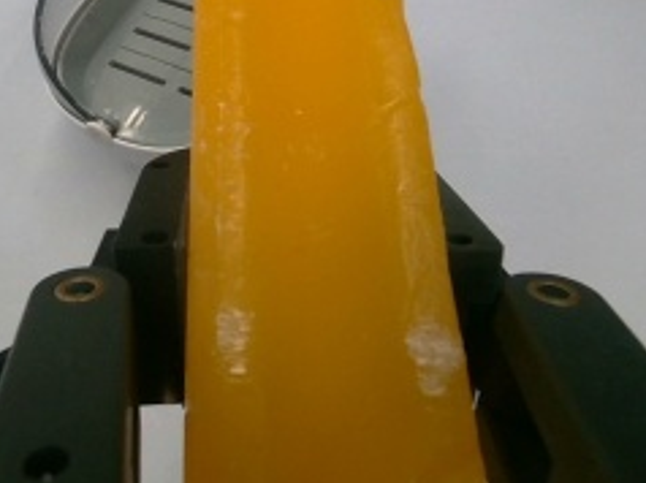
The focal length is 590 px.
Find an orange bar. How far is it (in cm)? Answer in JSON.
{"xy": [335, 454], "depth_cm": 6.7}
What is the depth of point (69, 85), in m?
0.196
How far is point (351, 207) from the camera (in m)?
0.079
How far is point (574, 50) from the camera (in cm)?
25.3
